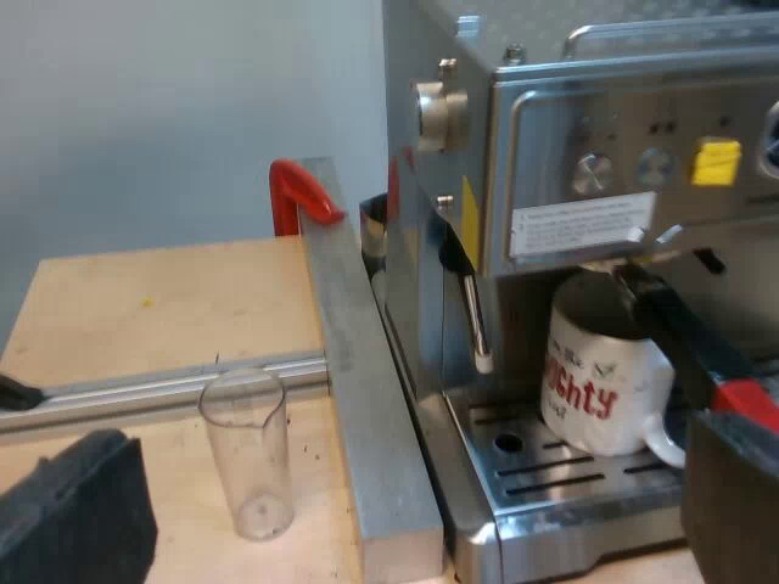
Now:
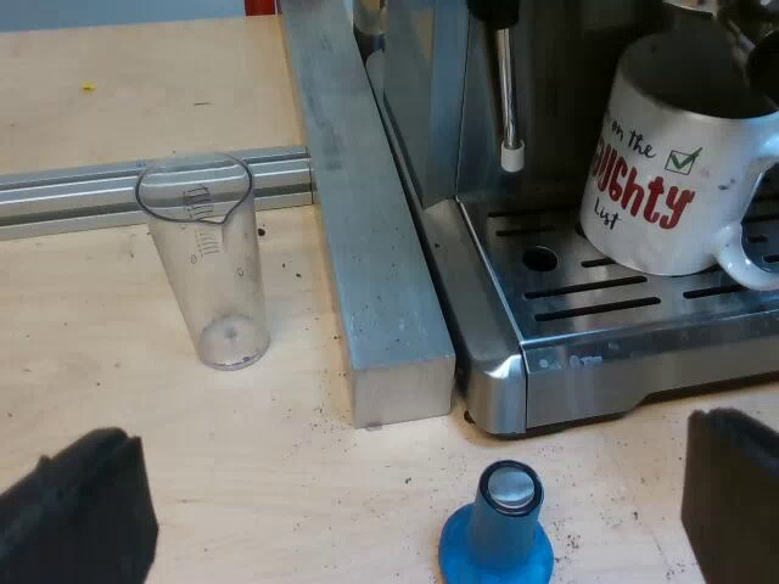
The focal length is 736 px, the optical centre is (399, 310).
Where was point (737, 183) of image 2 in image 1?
[648, 386]
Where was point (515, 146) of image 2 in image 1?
[485, 353]
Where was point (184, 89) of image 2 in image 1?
[225, 301]
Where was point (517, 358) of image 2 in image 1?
[492, 526]
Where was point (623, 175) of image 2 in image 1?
[565, 379]
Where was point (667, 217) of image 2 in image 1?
[601, 410]
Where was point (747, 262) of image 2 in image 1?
[670, 444]
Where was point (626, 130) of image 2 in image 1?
[562, 347]
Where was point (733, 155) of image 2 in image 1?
[641, 366]
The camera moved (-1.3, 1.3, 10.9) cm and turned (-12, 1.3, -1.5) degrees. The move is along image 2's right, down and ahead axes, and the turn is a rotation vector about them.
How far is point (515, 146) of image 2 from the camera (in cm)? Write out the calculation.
In image 1: (485, 353)
Lens distortion: small
Without the rotation = (485, 353) rotated by (12, -1.3, 1.5) degrees = (470, 200)
Parallax in y = 200 − 146 = 54 px
Pixels from centre = 200 − 310 = -110 px
Depth = (focal length × move down − pixels from centre × move ahead) ÷ parallax = (736 × 1.3 − (-110) × 10.9) ÷ 54 = (956.8 − (-1199)) ÷ 54 = 2155.8 ÷ 54 = 39.9 cm
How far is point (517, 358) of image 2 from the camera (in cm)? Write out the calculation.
In image 1: (492, 526)
Lens distortion: small
Without the rotation = (492, 526) rotated by (12, -1.3, 1.5) degrees = (468, 368)
Parallax in x = 468 − 517 = -49 px
Pixels from centre = 468 − 399 = 69 px
Depth = (focal length × move right − pixels from centre × move ahead) ÷ parallax = (736 × (-1.3) − 69 × 10.9) ÷ (-49) = (-956.8 − 752.1) ÷ (-49) = -1708.9 ÷ (-49) = 34.9 cm
